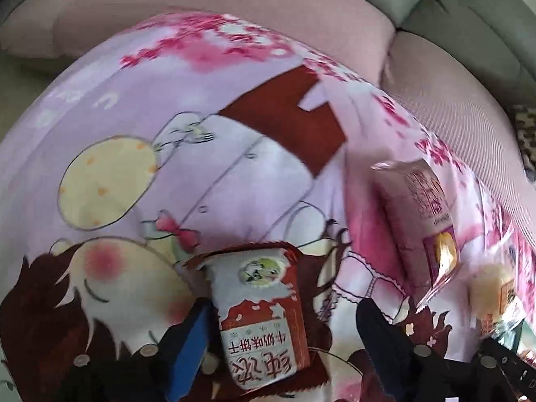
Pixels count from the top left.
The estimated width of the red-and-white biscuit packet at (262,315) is 0.038 m.
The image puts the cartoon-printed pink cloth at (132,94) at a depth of 0.126 m.
